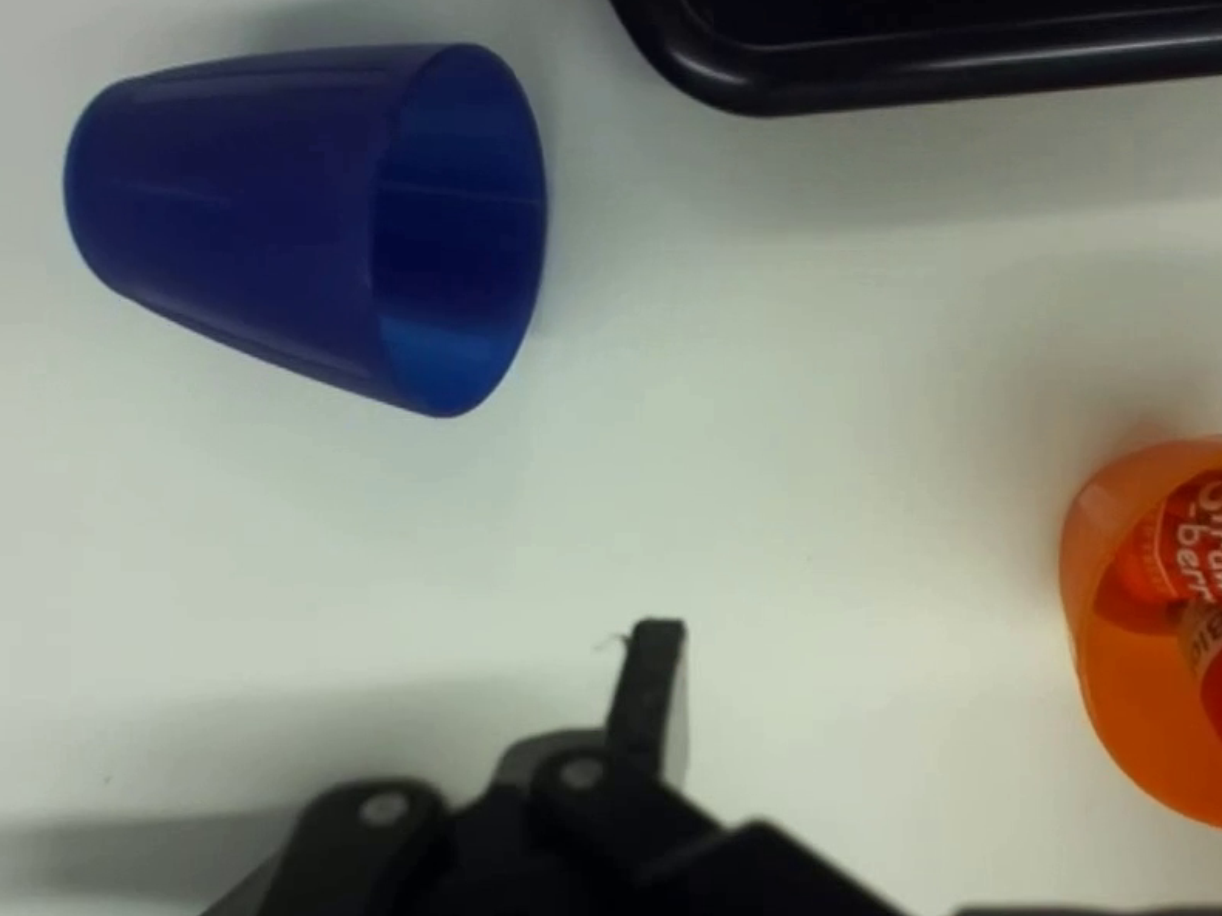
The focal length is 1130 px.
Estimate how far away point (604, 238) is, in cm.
27.6
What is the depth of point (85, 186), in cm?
23.1
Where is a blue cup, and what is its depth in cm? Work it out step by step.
Position in the image: (240, 209)
Endpoints: (302, 52), (309, 377)
Span in the image = √((309 − 302)² + (377 − 52)²) = 325 px
True span ≈ 6.5 cm
Depth = focal length × true span / span in the image = 1130 × 6.5 / 325 = 22.6 cm
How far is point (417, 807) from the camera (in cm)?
10.9
